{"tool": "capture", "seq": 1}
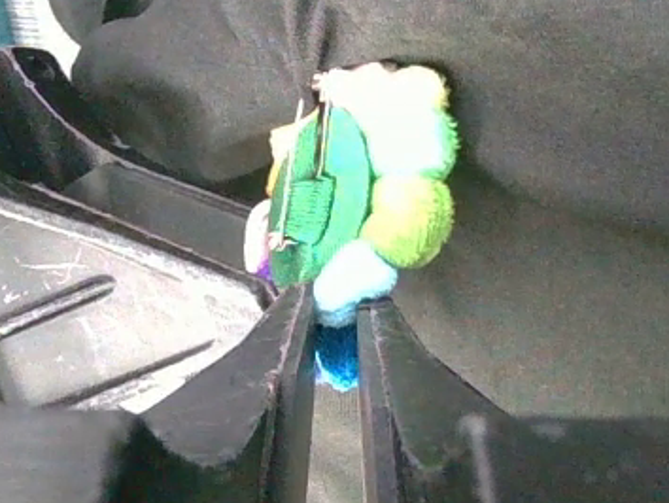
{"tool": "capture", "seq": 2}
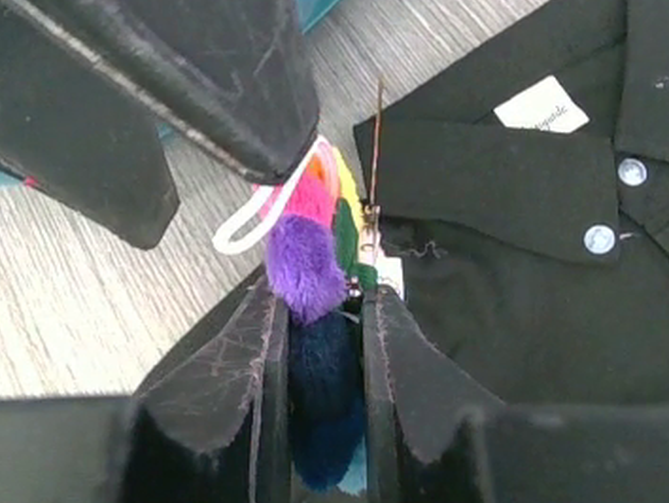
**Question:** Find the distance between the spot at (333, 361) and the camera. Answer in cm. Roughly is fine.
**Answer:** Close to 13 centimeters.

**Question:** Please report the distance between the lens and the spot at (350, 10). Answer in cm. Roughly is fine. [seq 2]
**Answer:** I'd estimate 35 centimeters.

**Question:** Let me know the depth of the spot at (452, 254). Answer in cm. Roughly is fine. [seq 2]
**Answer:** The camera is 30 centimeters from the spot at (452, 254).

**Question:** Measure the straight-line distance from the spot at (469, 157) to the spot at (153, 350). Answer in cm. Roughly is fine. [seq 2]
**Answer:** It's about 15 centimeters.

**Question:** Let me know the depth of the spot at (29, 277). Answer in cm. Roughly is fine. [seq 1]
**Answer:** 17 centimeters, roughly.

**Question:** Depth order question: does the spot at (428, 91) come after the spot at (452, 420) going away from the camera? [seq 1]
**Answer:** yep

